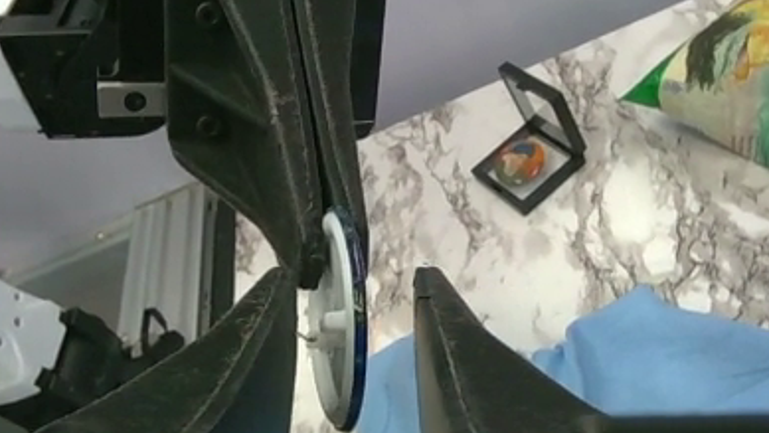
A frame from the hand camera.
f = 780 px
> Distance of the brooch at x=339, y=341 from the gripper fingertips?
1.2 cm.
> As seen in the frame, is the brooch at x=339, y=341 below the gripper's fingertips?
Yes.
